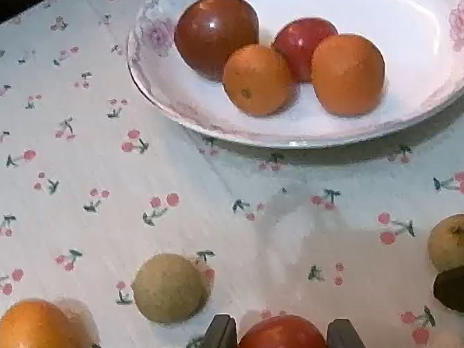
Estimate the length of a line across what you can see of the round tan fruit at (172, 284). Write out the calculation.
Real size ≈ 2.6 cm
Edge pixels: (172, 253), (172, 324)
Size in the image = 324 − 253 = 71 px
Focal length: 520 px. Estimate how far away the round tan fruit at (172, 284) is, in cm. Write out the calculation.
Depth = focal length × real size ÷ size in the image = 520 × 2.6 ÷ 71 = 19.0 cm
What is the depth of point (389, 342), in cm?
17.7
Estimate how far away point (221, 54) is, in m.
0.235
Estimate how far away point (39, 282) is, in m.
0.205
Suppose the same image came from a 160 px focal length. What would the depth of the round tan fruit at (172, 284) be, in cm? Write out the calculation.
Depth = focal length × real size ÷ size in the image = 160 × 2.6 ÷ 71 = 5.9 cm
